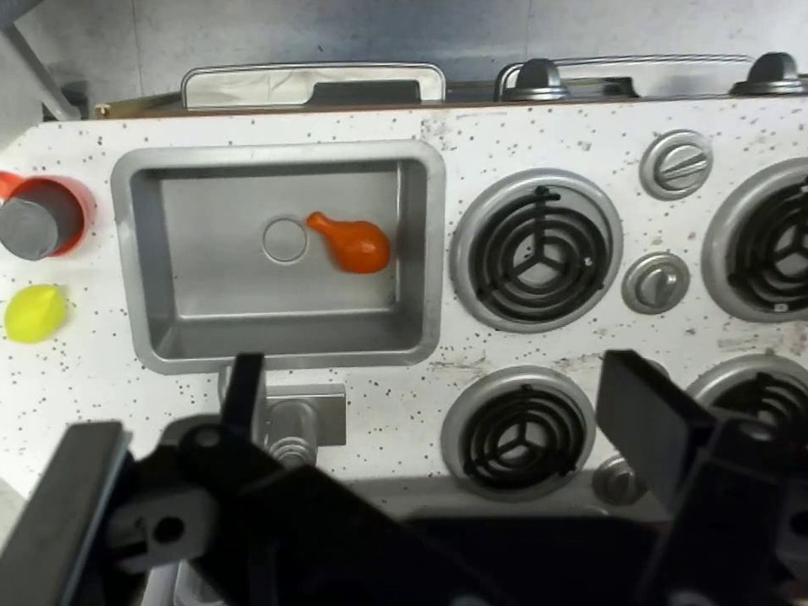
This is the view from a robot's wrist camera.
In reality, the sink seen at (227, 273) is 174 mm wide.
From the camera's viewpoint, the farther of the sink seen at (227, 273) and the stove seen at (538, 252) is the sink.
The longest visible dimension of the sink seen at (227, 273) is 255 mm.
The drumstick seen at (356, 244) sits 512 mm from the camera.
